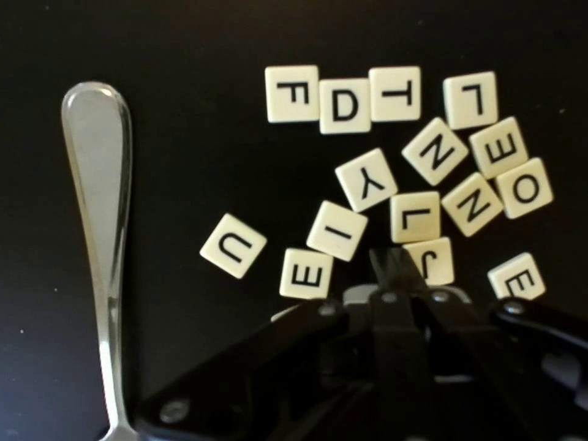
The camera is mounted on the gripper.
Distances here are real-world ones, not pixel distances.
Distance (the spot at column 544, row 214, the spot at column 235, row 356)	14.2cm.
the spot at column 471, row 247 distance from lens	17.9cm.
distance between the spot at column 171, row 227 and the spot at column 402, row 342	10.3cm.
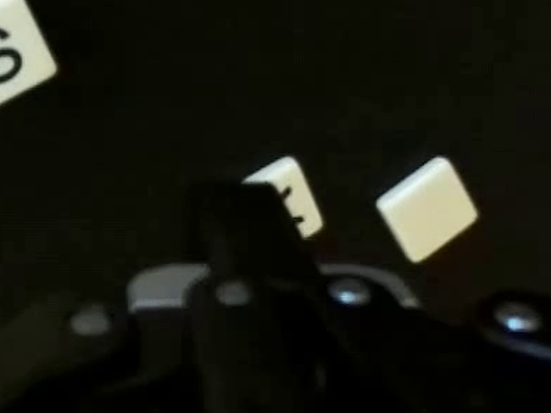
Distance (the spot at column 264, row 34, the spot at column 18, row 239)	6.6cm.
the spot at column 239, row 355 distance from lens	11.1cm.
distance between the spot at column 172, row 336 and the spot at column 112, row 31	8.9cm.
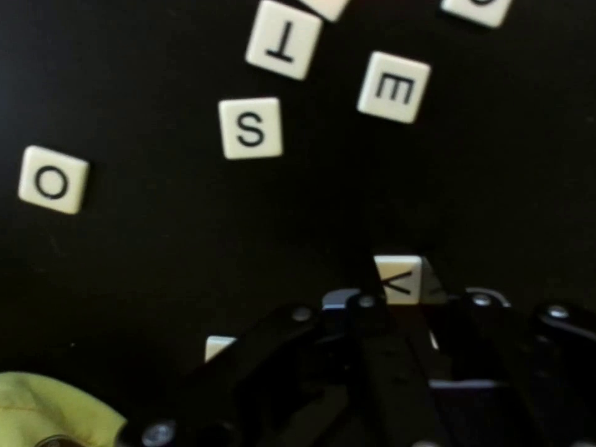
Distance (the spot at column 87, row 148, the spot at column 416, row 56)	11.2cm.
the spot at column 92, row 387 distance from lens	19.1cm.
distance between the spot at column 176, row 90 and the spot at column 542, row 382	13.0cm.
